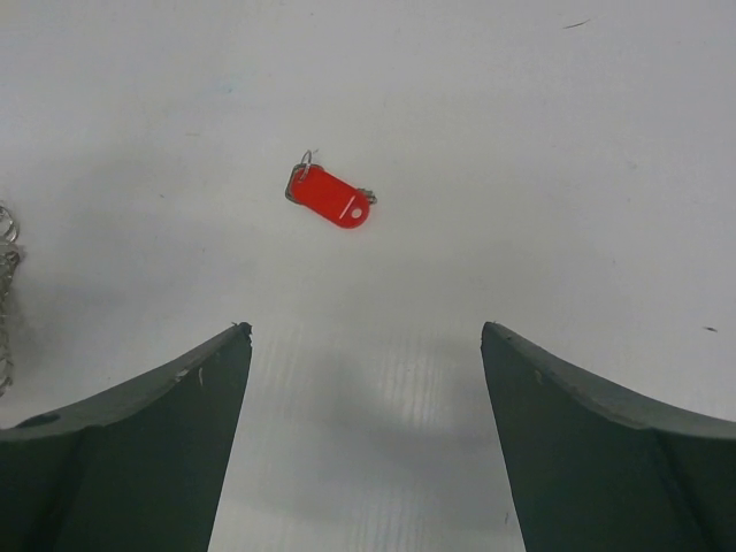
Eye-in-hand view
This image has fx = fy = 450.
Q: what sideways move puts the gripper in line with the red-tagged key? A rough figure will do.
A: 29mm left
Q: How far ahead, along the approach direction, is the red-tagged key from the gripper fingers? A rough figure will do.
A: 112mm
